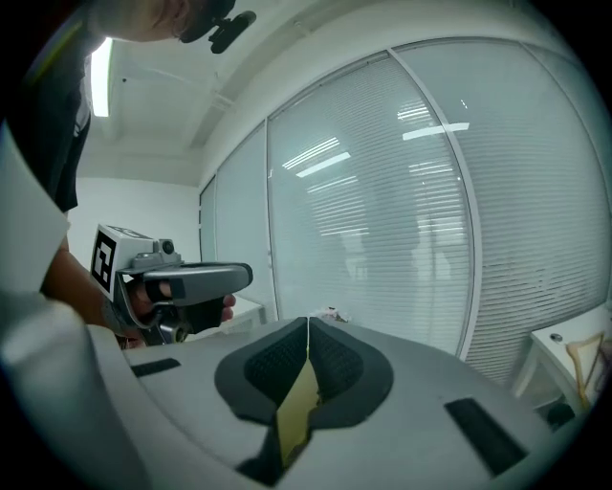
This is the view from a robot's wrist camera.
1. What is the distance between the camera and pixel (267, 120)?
1016 mm.
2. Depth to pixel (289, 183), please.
895 mm.
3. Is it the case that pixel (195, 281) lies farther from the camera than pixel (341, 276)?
No.
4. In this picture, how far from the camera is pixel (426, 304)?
469 mm.
